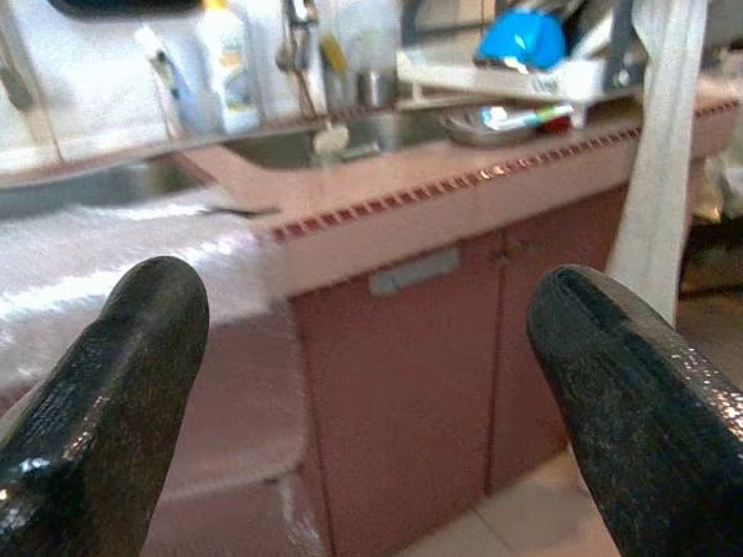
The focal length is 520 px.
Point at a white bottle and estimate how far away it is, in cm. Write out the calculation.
Position in the image: (221, 31)
Endpoints: (206, 67), (249, 58)
Apparent size = sqrt((249 - 206)**2 + (67 - 58)**2) = 44 px
True size ~ 7.7 cm
Depth = focal length * true size / apparent size = 520 * 7.7 / 44 = 91.0 cm
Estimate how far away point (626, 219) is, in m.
0.775
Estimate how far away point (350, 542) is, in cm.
88.3
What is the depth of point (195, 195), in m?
0.599
